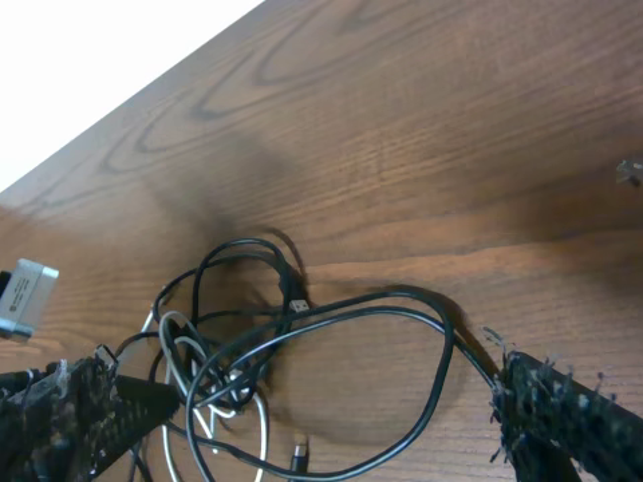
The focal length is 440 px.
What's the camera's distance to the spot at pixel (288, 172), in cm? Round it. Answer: 36
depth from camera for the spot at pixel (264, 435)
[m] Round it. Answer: 0.29
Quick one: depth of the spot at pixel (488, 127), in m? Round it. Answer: 0.27
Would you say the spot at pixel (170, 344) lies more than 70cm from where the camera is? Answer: No
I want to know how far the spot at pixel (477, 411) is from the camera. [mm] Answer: 226
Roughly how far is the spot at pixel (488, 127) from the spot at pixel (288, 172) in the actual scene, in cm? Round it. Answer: 16
